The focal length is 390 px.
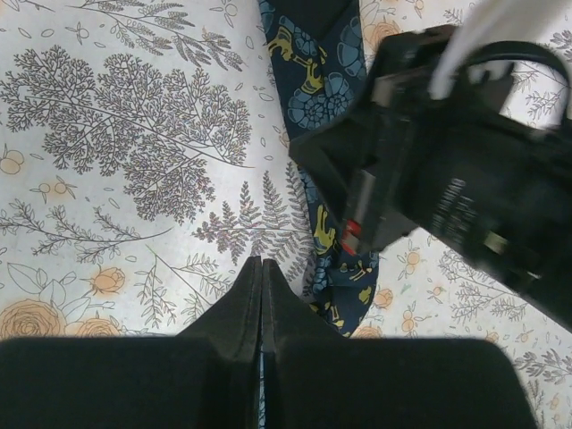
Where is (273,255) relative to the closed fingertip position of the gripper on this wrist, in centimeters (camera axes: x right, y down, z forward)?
(-0.1, 1.1, 14.3)

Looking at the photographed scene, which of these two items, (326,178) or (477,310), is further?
(477,310)

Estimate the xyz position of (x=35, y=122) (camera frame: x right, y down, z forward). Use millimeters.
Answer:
(-153, -56, 227)

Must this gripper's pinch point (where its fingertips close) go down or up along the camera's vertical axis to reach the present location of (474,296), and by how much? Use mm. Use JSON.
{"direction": "down", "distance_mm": 58}

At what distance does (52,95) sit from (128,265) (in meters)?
0.12

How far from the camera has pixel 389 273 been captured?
1.090ft

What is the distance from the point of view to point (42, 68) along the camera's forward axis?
225mm

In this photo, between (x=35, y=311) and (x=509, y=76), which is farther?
(x=35, y=311)

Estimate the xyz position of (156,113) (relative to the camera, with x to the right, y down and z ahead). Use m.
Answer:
(-0.086, -0.067, 0.252)

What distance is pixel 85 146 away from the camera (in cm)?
23.8

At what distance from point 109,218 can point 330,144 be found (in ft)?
0.49

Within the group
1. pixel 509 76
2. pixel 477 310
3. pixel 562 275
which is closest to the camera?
pixel 562 275

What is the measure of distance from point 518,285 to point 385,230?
58mm

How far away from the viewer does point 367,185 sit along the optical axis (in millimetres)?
171

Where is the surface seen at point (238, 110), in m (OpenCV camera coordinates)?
(-0.034, -0.073, 0.271)

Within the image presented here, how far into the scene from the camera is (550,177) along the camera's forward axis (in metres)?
0.13

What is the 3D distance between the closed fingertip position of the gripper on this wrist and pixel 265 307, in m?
0.05

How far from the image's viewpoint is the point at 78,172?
0.24 m

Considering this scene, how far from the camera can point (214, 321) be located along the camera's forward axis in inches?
3.40

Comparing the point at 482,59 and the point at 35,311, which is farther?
the point at 35,311

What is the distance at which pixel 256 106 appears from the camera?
0.28 meters

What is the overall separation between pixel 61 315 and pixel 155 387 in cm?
25.7

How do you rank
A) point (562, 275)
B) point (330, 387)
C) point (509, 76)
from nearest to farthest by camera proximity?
point (330, 387)
point (562, 275)
point (509, 76)

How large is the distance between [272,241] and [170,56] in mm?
147

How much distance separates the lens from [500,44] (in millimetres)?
135

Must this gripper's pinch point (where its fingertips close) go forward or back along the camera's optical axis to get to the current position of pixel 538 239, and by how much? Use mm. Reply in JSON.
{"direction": "back", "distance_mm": 19}

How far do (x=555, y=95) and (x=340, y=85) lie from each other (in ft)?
0.78
